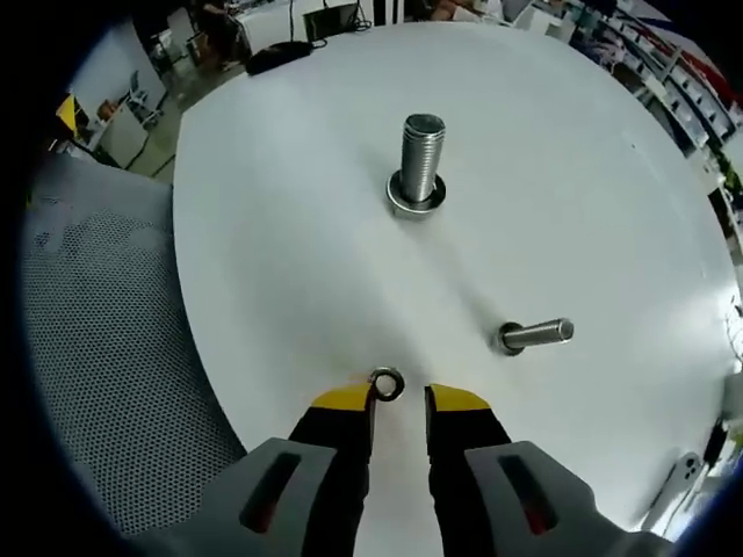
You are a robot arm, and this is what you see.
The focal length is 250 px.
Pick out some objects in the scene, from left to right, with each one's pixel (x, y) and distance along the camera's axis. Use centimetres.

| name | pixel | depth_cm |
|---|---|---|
| silver metal bolt | [416, 189] | 13.3 |
| silver metal bolt | [512, 338] | 11.6 |

